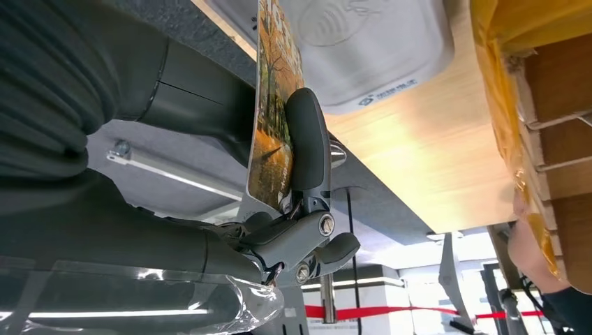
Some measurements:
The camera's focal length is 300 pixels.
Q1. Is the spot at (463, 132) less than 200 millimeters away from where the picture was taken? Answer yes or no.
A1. no

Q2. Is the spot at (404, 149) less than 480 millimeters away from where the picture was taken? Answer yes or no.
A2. yes

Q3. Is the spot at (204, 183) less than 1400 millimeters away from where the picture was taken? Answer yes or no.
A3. no

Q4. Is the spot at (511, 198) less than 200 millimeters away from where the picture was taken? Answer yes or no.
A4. no

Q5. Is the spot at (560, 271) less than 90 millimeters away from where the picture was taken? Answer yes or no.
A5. no

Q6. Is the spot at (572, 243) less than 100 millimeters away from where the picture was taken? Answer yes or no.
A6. no

